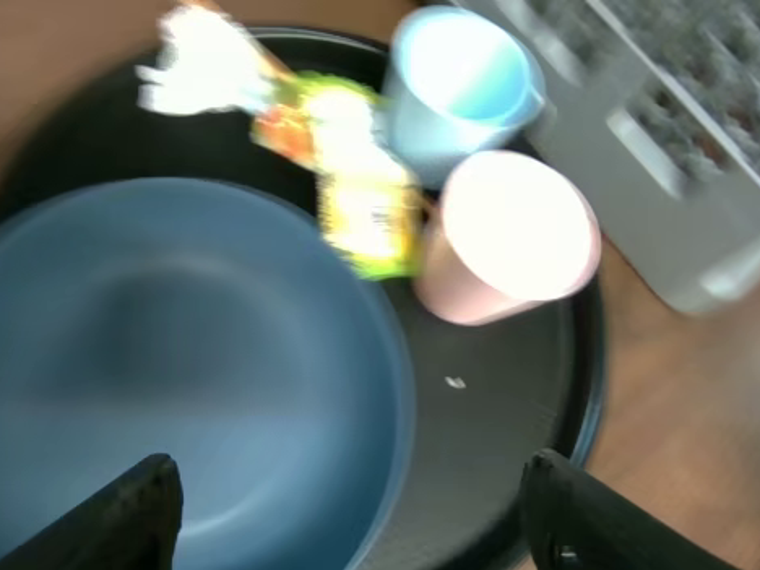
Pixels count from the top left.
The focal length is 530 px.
Right now, the pink cup near (x=513, y=237) is 0.186 meters from the gripper tips.
